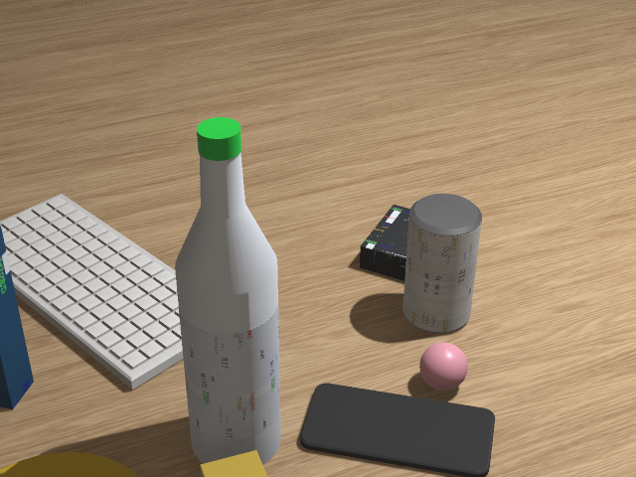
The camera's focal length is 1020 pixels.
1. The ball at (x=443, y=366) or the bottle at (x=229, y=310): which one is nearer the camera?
bottle
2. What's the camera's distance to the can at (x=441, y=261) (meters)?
0.928
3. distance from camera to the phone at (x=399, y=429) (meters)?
0.868
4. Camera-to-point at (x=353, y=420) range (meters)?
0.876
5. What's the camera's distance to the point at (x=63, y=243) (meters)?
1.068
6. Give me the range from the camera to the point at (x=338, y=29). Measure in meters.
1.553
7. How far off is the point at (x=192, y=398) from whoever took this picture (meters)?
0.811
